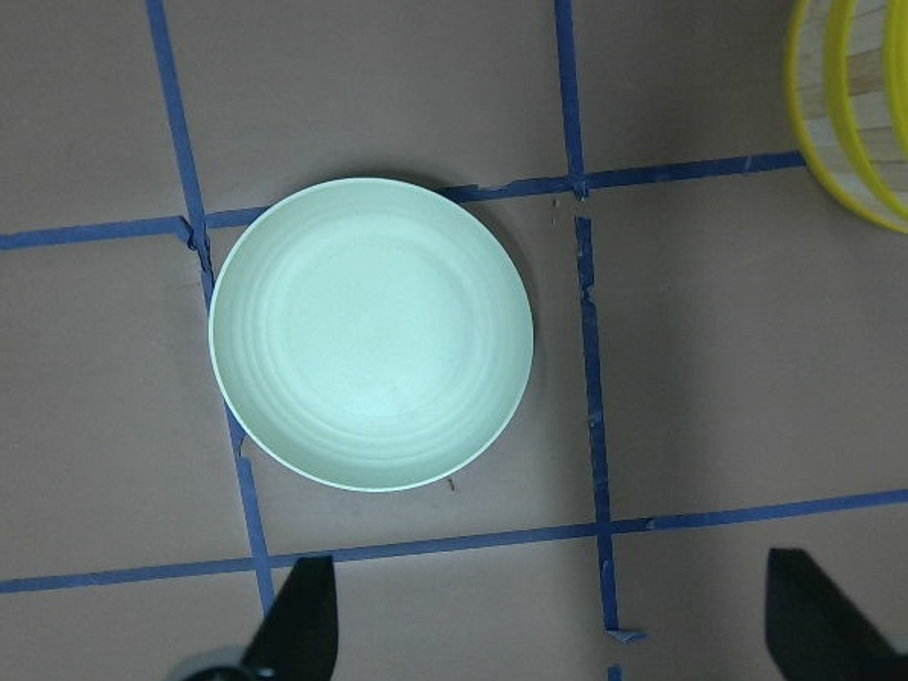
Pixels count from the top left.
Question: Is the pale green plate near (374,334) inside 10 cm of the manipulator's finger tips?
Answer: no

